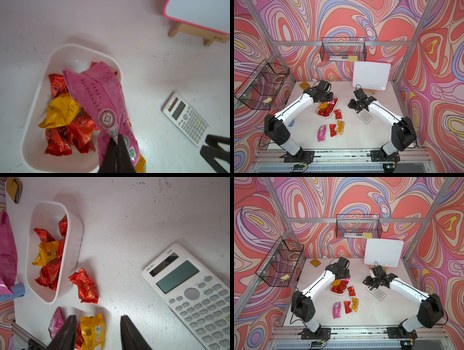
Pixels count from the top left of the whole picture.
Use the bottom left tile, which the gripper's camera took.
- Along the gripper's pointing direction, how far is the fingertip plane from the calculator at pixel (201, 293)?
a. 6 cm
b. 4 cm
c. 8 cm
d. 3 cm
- a. 6 cm
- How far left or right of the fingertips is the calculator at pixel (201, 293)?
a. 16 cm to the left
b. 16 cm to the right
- b. 16 cm to the right
